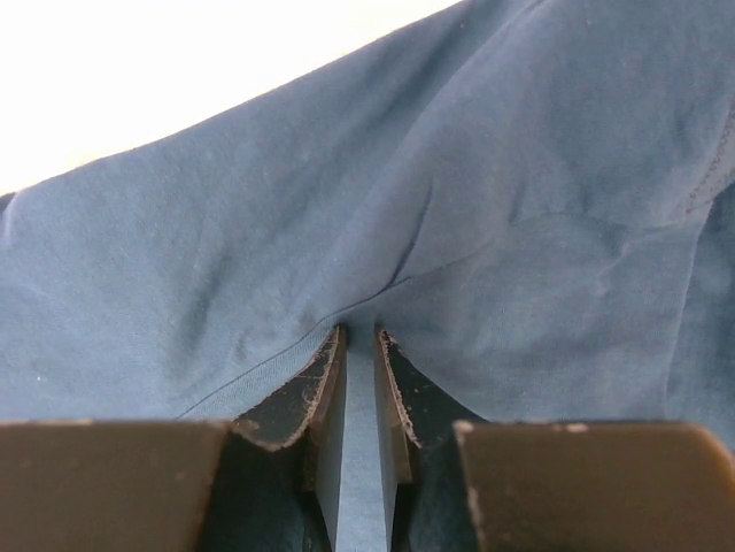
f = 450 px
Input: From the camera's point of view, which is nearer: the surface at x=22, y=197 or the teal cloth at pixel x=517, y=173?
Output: the teal cloth at pixel x=517, y=173
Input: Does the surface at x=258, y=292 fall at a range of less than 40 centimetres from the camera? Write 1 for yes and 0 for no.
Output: 1
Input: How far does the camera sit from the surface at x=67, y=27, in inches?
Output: 6.0 inches
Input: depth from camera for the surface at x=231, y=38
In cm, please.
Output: 14.2 centimetres
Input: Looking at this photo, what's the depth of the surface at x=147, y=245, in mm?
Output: 148 millimetres
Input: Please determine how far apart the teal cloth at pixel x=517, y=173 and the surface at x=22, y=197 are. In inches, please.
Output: 6.3 inches
